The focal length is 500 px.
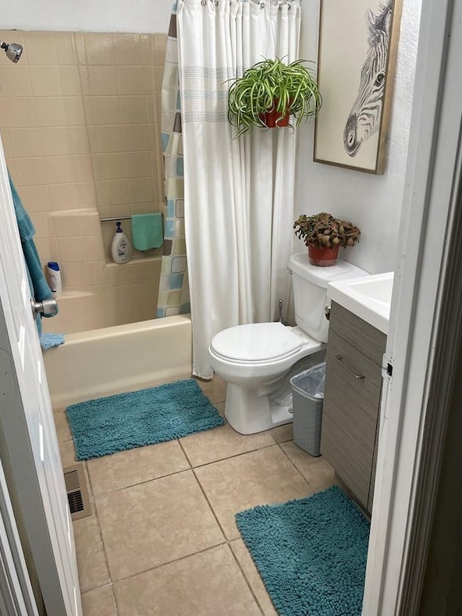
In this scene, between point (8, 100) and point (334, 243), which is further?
point (8, 100)

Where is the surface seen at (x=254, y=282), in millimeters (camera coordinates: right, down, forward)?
(132, -141, 2771)

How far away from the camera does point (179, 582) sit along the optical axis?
1643 mm

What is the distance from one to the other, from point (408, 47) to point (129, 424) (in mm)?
1970

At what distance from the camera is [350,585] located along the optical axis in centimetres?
161

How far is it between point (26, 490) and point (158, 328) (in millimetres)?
1712

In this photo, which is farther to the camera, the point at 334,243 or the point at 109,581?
the point at 334,243

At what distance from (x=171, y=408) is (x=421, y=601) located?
5.13ft

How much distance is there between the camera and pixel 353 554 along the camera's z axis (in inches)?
67.5

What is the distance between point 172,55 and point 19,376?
191cm

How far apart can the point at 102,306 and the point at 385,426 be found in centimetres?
245

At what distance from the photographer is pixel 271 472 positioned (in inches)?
82.6

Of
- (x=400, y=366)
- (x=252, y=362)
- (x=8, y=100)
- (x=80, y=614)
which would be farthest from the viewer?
(x=8, y=100)

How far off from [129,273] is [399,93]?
1961 mm

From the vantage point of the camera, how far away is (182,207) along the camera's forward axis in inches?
99.3

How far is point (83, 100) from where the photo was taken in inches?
114

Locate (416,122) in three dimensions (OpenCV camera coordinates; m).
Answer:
(0.33, -0.33, 0.88)

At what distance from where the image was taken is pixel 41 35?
2.70 metres

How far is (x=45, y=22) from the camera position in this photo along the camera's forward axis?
271 cm

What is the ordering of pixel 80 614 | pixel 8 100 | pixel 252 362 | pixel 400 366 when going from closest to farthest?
pixel 400 366 → pixel 80 614 → pixel 252 362 → pixel 8 100

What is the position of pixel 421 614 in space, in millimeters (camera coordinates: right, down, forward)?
(452, 726, 1187)

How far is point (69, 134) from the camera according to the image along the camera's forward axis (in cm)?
293

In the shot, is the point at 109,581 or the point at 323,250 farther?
the point at 323,250
